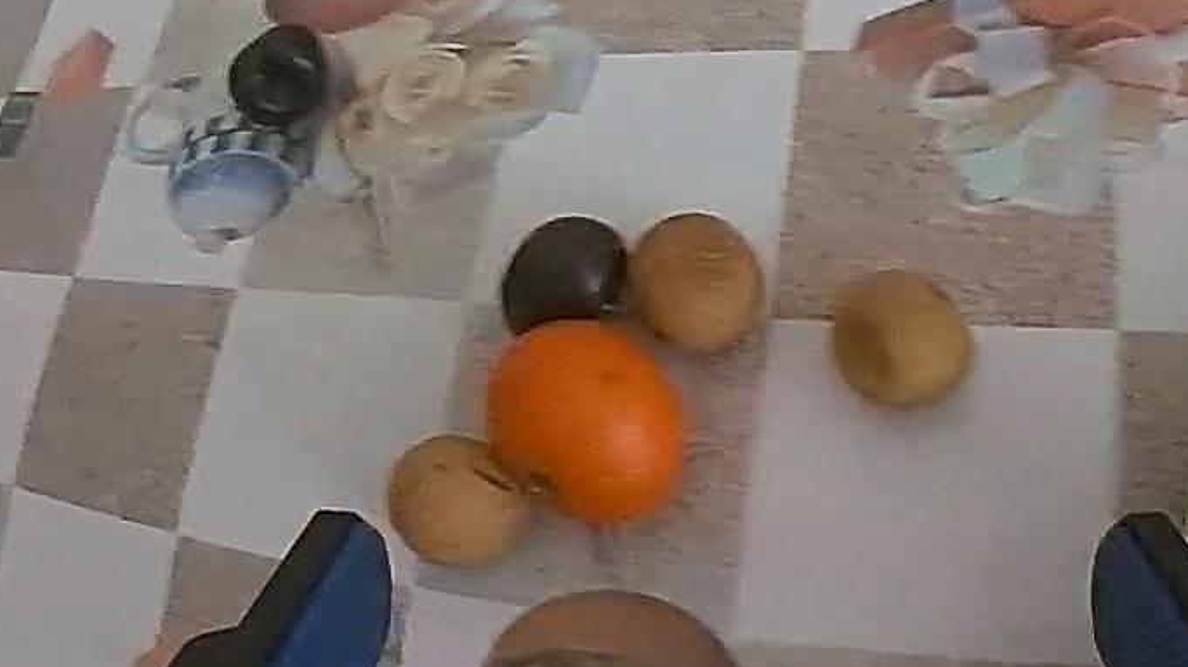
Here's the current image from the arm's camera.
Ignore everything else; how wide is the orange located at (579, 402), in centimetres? 3.7 cm
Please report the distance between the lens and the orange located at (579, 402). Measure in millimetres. 176 mm
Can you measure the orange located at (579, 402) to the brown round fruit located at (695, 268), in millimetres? 34 mm
